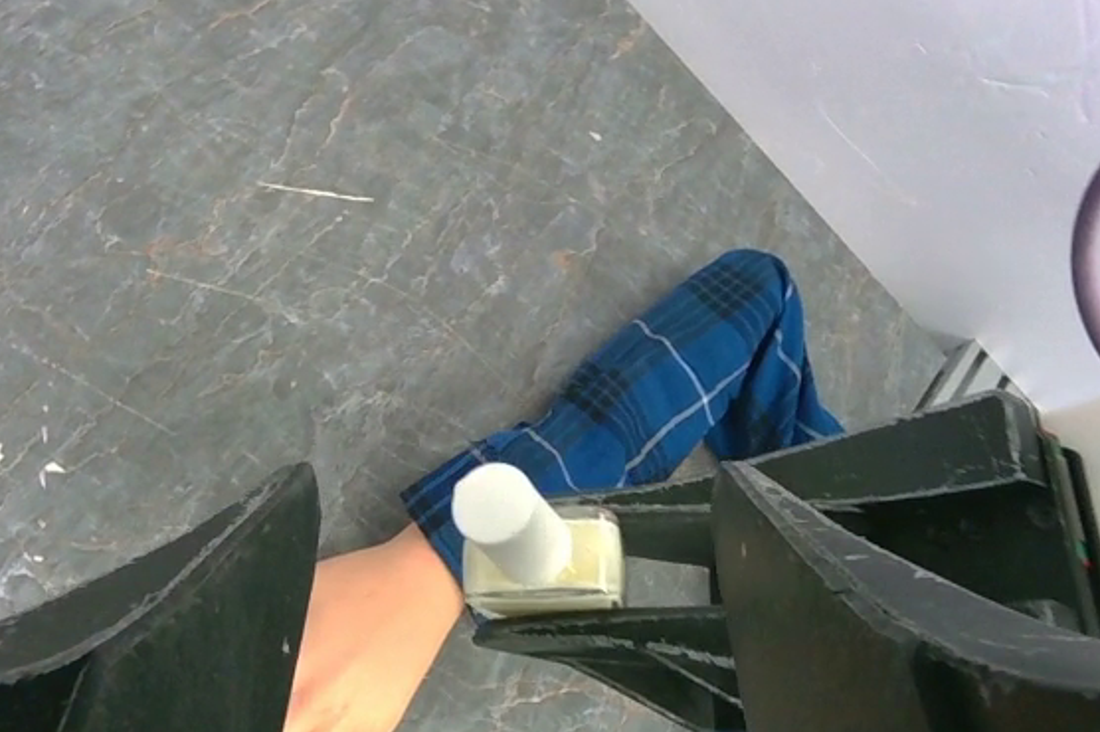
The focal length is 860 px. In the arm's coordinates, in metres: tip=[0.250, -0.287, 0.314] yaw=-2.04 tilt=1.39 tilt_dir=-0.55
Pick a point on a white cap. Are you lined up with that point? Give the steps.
White cap: at (505, 519)
Going straight down, the gripper lands at: (498, 500)
Gap right in the image ≈ 0.003 m
Gap up in the image ≈ -0.003 m
Image right, in the arm's axes = (cos(yaw), sin(yaw)) = (cos(-2.04), sin(-2.04)) = (-0.452, -0.892)
Image up, in the arm's axes = (-sin(yaw), cos(yaw)) = (0.892, -0.452)
Move = gap right × image right + gap up × image up = 0.003 × (-0.452, -0.892) + (-0.003) × (0.892, -0.452) = (-0.004, -0.001) m
Target = tip + move = (0.250, -0.287) + (-0.004, -0.001) = (0.246, -0.288) m
Distance to move = √((-0.004)² + (-0.001)²) = 0.004 m
Lined up (within 0.02 m)? 0.004 < 0.02, so yes
